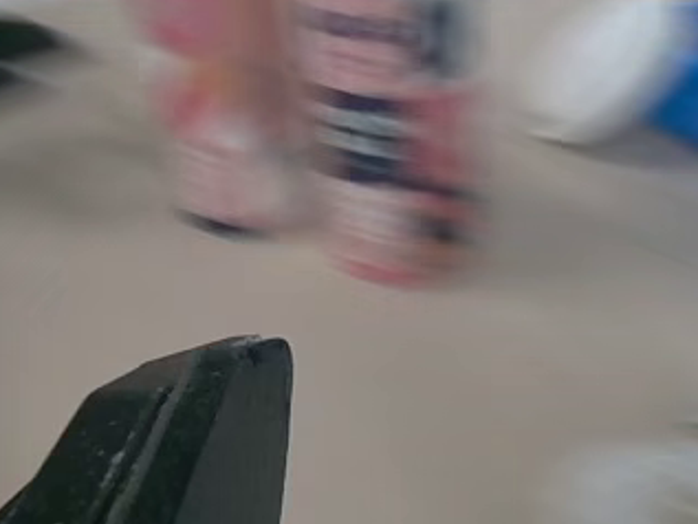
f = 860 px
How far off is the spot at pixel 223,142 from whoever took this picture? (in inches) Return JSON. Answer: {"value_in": 15.9}
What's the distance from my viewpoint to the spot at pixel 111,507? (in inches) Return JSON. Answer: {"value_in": 2.5}
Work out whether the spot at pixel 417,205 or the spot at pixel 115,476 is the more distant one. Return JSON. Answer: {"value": "spot at pixel 417,205"}
